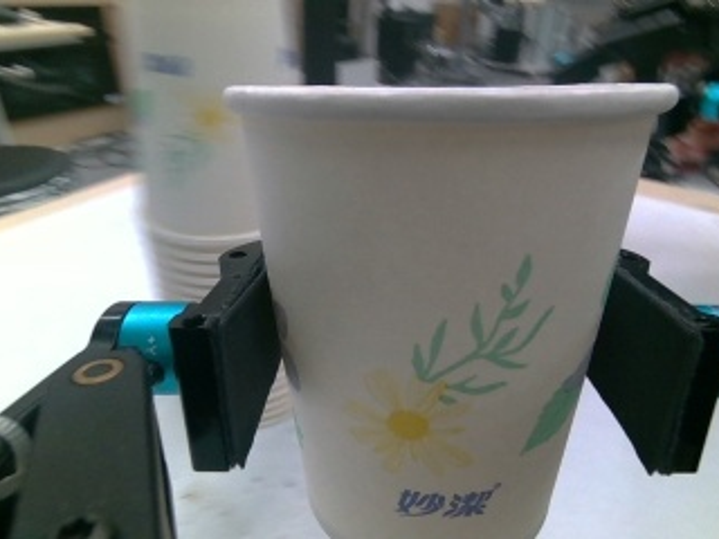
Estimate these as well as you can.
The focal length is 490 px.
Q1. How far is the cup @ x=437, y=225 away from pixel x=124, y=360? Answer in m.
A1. 0.048 m.

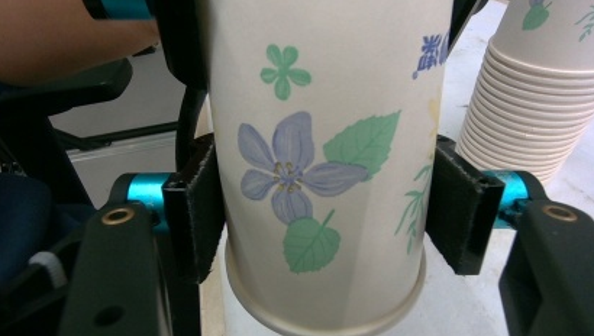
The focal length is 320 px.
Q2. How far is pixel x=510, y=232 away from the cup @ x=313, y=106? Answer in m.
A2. 0.207 m.

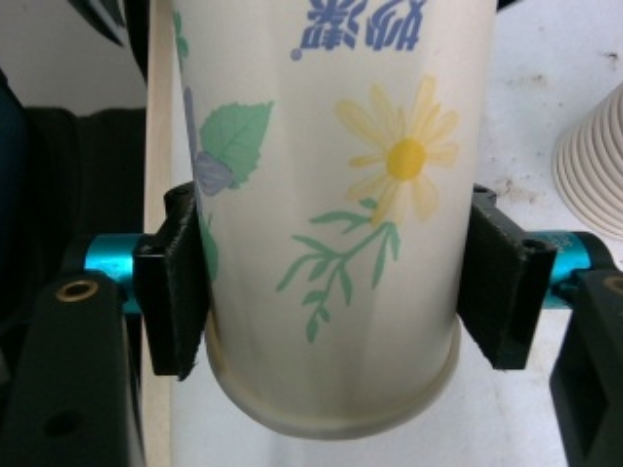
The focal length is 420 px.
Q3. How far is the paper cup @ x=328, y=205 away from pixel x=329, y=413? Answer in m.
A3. 0.045 m.

